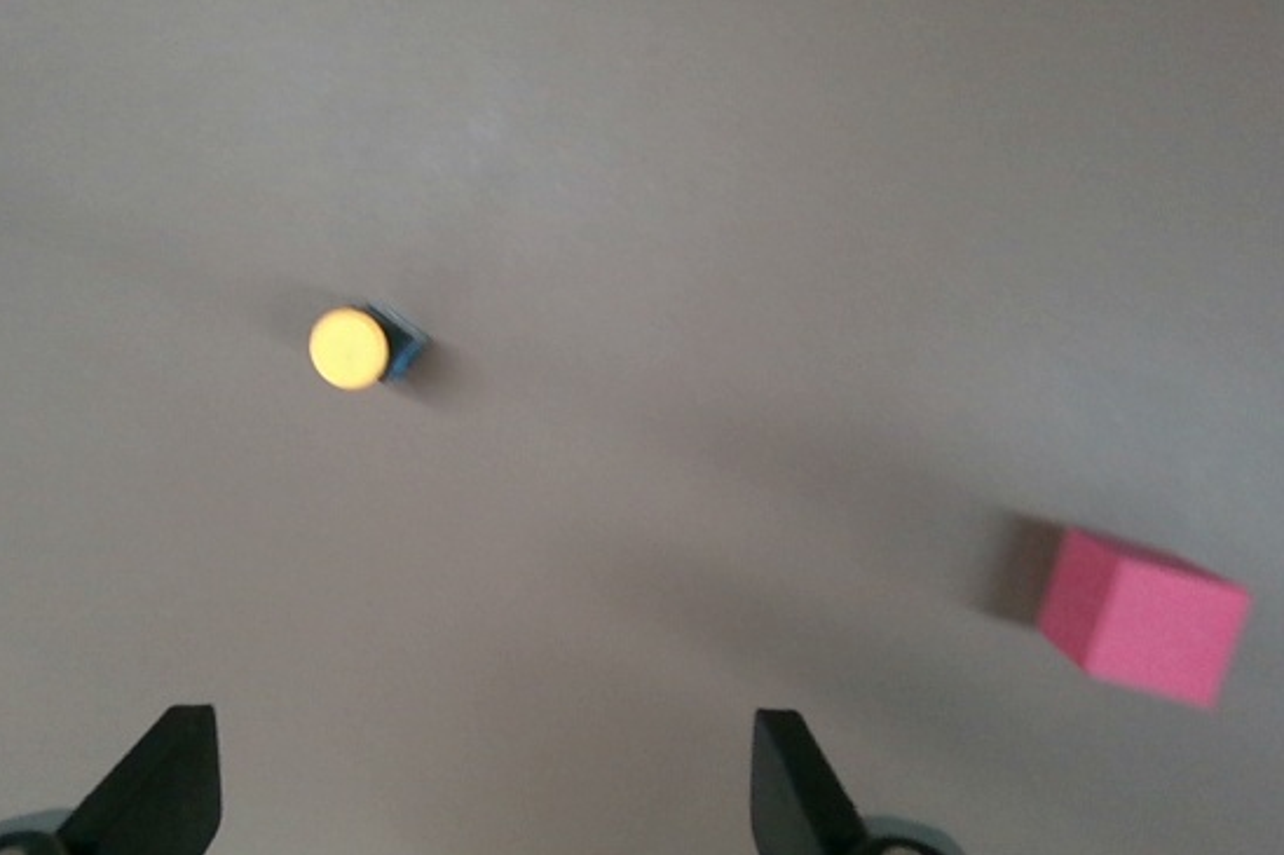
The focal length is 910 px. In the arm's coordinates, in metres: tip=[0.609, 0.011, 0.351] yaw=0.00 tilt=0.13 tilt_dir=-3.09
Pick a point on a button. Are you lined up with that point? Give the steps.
Button: at (359, 347)
Spot straight below the gripper: (606, 468)
Gap right in the picture ~ -0.112 m
Gap up in the picture ~ 0.072 m
Picture right, in the arm's axes = (cos(yaw), sin(yaw)) = (cos(0.00), sin(0.00)) = (1.000, 0.000)
Picture up, in the arm's axes = (-sin(yaw), cos(yaw)) = (0.000, 1.000)
Move = gap right * picture right + gap up * picture up = -0.112 * (1.000, 0.000) + 0.072 * (0.000, 1.000) = (-0.112, 0.072) m
Goal = tip + move = (0.609, 0.011) + (-0.112, 0.072) = (0.497, 0.083) m
Length of the move = sqrt((-0.112)**2 + 0.072**2) = 0.133 m
Lined up (within 0.02 m)? 0.133 >= 0.02, so no
